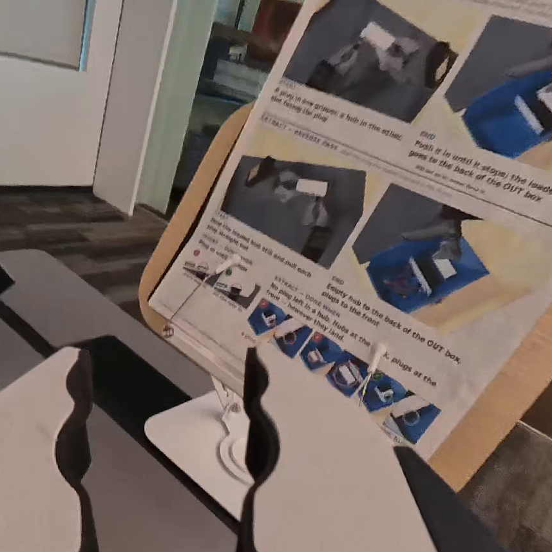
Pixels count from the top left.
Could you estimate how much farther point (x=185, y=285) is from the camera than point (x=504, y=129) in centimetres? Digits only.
7.4

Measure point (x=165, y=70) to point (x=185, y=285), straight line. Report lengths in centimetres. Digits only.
343.1

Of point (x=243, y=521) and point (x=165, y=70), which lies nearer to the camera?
point (x=243, y=521)

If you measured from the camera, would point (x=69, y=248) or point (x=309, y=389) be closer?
point (x=309, y=389)

